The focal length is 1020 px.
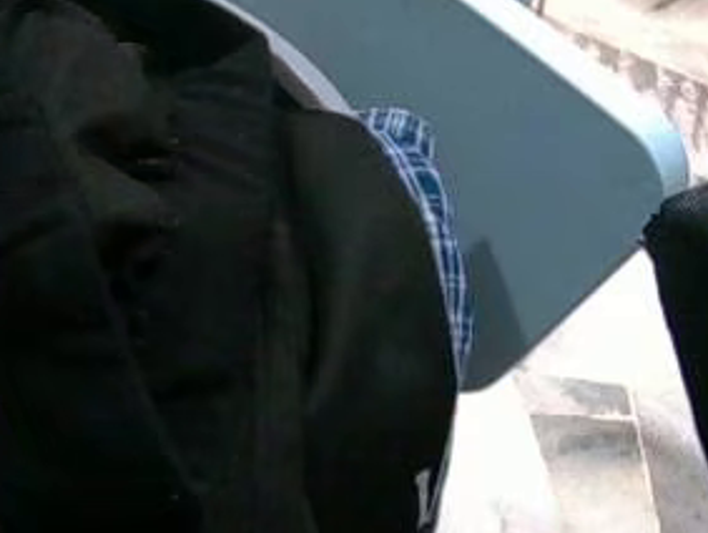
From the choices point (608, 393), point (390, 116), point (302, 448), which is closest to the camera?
point (302, 448)

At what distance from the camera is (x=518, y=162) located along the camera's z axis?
1.445 feet

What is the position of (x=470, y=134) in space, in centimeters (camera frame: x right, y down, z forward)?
(4.9, -5.7, 44.9)

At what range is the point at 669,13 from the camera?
1.702 metres

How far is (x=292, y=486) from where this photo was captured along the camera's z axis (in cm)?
30.8

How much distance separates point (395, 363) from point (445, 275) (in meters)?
0.054

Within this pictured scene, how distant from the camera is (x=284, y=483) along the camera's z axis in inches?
12.01

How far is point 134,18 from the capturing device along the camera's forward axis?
0.448 m

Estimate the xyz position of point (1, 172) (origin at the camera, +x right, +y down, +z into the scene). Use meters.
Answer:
(-0.100, -0.026, 0.281)

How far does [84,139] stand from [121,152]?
0.066 ft

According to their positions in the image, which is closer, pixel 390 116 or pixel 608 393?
pixel 390 116

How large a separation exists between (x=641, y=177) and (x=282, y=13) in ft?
0.610

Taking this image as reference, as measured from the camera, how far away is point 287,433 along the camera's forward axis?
31.2 centimetres

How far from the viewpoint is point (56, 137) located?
0.981 ft

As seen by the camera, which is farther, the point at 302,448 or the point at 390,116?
the point at 390,116

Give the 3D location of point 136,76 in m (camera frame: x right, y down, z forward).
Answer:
(-0.078, -0.068, 0.357)

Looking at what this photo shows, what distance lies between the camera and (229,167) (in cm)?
35.7

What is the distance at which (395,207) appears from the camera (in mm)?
377

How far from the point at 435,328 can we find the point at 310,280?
1.94 inches

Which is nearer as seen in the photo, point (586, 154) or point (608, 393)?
point (586, 154)

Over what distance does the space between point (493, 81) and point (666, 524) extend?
820 millimetres

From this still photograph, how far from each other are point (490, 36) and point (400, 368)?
0.150 metres

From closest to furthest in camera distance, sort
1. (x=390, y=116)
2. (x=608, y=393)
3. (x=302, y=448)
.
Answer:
1. (x=302, y=448)
2. (x=390, y=116)
3. (x=608, y=393)
